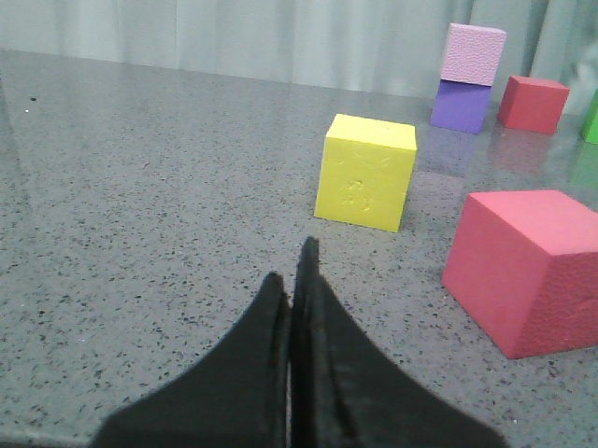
Pick the farther one: point (181, 287) or point (175, 222).
Point (175, 222)
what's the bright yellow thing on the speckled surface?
a yellow cube
Point (115, 404) is how far from the camera, in inches? A rough figure will do. Don't use digits.
Seven inches
Of point (139, 327) and point (13, 209), is the latter farther from the camera?
Yes
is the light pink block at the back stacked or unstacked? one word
stacked
Check which of point (281, 406) and the yellow cube seen at (366, 170) is farther from the camera.
The yellow cube seen at (366, 170)
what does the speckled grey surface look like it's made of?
It looks like granite or a similar speckled stone.
